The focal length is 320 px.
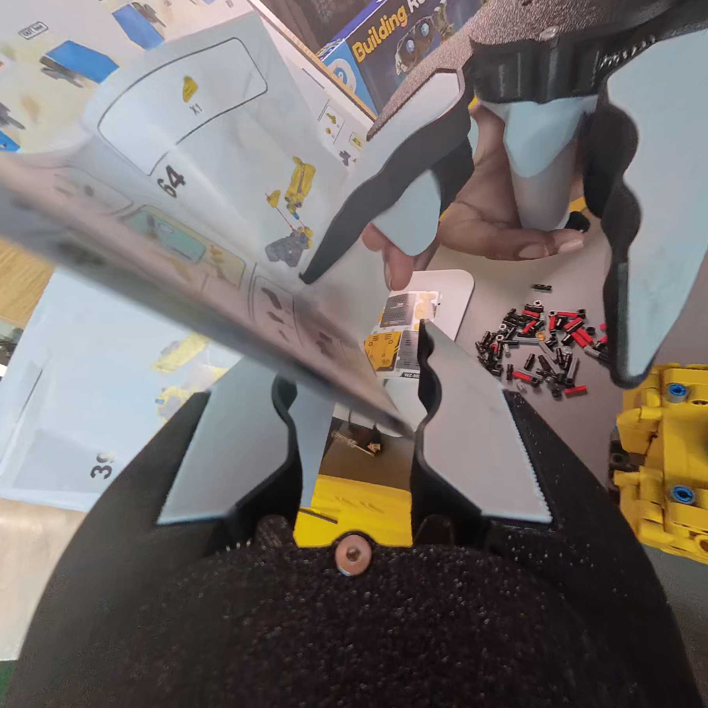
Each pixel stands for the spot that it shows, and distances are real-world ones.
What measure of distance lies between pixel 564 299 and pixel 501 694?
0.346 metres

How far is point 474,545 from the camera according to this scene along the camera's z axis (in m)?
0.066

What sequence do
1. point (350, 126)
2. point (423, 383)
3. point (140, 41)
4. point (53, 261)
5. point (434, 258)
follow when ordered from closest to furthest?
point (53, 261) → point (423, 383) → point (140, 41) → point (350, 126) → point (434, 258)

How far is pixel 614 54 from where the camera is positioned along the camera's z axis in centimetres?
10.1

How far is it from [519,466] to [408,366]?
0.284 metres

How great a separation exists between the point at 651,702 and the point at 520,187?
0.178m

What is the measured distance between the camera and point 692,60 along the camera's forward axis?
0.269ft

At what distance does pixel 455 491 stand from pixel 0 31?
1.000 ft

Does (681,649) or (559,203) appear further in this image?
(559,203)

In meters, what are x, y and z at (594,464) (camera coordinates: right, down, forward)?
(0.181, 0.082, 0.230)

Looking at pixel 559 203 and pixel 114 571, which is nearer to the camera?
pixel 114 571

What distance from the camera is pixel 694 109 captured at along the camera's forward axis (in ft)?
0.252

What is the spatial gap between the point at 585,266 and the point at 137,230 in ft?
1.238

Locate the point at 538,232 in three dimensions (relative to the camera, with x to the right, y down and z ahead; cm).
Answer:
(9.6, -6.3, 16.0)

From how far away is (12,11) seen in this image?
0.576 ft

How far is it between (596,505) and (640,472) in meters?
0.120

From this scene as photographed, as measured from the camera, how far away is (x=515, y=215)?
177 mm

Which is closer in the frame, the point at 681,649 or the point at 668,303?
the point at 681,649

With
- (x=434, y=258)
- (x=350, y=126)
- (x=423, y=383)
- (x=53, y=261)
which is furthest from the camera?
(x=434, y=258)

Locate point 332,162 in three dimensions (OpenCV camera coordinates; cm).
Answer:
(-1.0, -9.9, 16.4)

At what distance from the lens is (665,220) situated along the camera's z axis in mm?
71

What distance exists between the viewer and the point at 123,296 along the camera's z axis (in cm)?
7.1

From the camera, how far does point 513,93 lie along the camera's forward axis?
12.6 cm
